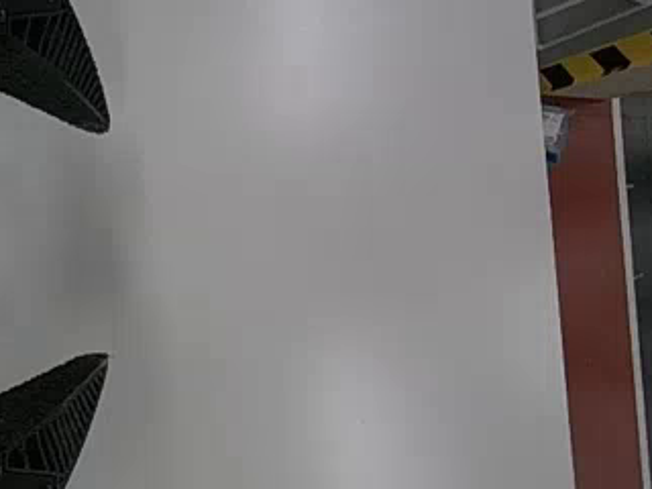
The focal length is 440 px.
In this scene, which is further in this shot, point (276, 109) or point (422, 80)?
point (422, 80)

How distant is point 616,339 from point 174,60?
9.539ft

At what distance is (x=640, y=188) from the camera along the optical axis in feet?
9.20

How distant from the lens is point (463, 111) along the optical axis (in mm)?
375

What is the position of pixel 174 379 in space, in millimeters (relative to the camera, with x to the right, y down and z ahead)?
(-79, 71, 223)

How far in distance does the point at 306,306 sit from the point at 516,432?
264 millimetres

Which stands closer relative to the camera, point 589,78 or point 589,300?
point 589,78

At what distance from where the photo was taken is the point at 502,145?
408 millimetres

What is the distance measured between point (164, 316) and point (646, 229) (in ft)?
10.86

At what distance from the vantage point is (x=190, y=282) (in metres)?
0.23

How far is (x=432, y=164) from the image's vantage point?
351 mm

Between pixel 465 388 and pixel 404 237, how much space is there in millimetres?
140

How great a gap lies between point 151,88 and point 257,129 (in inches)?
2.49

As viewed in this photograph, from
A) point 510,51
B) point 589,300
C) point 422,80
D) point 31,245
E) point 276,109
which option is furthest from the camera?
point 589,300

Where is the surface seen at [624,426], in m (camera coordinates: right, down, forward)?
(1.622, 0.999, 2.568)

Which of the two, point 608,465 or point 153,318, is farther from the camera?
point 608,465

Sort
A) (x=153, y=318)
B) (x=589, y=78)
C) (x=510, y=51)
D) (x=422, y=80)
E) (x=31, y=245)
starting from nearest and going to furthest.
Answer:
1. (x=31, y=245)
2. (x=153, y=318)
3. (x=422, y=80)
4. (x=510, y=51)
5. (x=589, y=78)

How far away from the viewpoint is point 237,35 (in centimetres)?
24.9

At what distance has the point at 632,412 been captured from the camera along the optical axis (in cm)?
264.8

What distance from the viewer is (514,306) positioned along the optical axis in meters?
0.41

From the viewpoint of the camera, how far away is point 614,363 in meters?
2.52

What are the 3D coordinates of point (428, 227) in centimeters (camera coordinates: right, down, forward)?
(7.7, -1.3, 34.6)

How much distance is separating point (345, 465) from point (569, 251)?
2268 millimetres
